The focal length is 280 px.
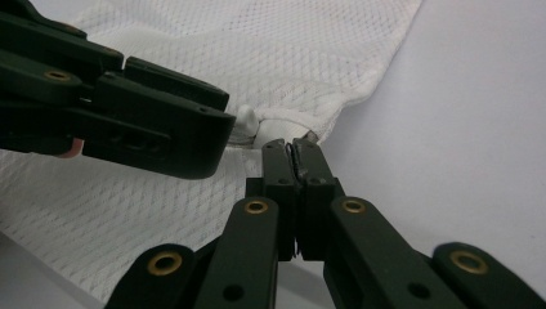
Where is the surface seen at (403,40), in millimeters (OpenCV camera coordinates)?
(108, -93, 228)

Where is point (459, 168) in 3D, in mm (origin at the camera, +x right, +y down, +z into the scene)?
(102, 8, 152)

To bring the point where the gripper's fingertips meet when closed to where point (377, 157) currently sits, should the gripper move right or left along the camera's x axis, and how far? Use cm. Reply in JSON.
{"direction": "right", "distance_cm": 5.1}

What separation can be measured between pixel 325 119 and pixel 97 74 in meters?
0.086

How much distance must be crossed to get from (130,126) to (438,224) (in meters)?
0.138

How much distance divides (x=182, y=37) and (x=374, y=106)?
0.165 meters

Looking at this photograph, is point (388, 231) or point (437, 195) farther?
point (437, 195)

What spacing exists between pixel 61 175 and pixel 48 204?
0.63 inches

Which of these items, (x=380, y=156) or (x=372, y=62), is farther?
(x=372, y=62)

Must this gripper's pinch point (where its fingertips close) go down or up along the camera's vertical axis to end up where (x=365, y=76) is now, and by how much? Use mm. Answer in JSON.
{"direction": "up", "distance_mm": 60}

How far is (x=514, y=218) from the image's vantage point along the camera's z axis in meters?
0.133

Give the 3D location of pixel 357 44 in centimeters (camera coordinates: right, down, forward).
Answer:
(6.9, -8.9, 22.6)

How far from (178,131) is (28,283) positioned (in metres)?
0.132

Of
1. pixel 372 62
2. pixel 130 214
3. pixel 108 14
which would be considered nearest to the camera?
pixel 130 214

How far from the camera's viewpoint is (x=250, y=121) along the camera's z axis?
113 mm

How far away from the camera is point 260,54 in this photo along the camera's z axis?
210 mm

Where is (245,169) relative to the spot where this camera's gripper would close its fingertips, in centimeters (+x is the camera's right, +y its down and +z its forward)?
(-2.0, 0.0, 0.5)

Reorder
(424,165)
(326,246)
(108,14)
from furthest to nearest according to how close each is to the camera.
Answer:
(108,14)
(424,165)
(326,246)

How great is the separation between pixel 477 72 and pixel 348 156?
0.406ft

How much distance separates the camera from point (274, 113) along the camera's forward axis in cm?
12.3

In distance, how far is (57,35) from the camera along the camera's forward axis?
0.271 ft

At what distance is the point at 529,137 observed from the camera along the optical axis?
6.33 inches

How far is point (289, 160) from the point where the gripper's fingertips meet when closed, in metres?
0.022

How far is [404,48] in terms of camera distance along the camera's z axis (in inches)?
8.73

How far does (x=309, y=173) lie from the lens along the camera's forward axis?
0.080 meters

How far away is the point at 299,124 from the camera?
0.115 meters

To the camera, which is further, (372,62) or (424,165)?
(372,62)
